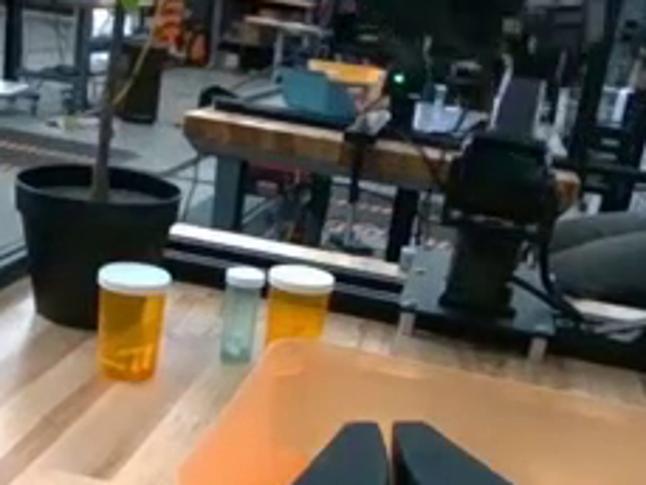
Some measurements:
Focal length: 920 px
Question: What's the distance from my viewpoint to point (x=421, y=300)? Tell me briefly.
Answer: From where the picture was taken, point (x=421, y=300) is about 78.0 centimetres away.

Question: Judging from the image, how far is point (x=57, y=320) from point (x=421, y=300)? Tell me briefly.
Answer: Taking depth into account, point (x=57, y=320) and point (x=421, y=300) are 30.0 centimetres apart.

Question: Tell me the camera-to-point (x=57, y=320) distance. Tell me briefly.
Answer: Looking through the camera, point (x=57, y=320) is about 67.4 centimetres away.

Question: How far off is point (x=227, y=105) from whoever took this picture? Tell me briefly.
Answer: The depth of point (x=227, y=105) is 209.7 centimetres.

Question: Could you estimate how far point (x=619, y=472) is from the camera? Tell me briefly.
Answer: The depth of point (x=619, y=472) is 50.5 centimetres.

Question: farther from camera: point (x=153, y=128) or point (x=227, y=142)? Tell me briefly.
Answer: In this photo, of point (x=153, y=128) and point (x=227, y=142), the more distant one is point (x=153, y=128).

